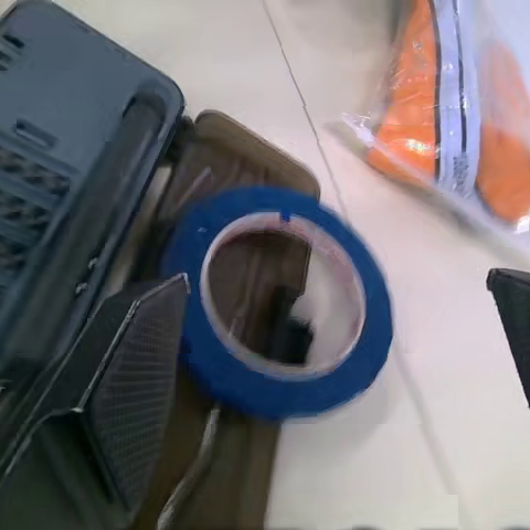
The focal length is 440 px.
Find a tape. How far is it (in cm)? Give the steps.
Location: (293, 210)
Edges: (250, 187), (309, 416)
Span in pixels = √((309 - 250)² + (416 - 187)²) = 236 px
True span ≈ 11.2 cm
Distance from the camera = focal length · true span / span in pixels = 440 · 11.2 / 236 = 20.9 cm
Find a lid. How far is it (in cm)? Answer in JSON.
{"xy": [247, 468], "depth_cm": 17.7}
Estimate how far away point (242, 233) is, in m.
0.22
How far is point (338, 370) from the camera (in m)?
0.19
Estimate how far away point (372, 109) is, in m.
0.32
